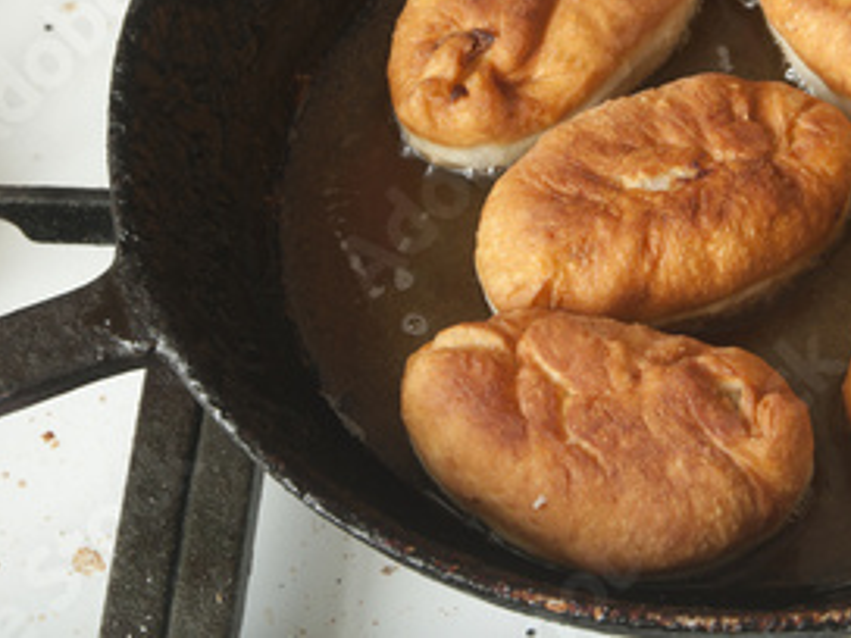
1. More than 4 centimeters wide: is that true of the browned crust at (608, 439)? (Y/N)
Y
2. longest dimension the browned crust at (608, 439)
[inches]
3.9 inches
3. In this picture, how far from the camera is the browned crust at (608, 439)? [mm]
607 millimeters
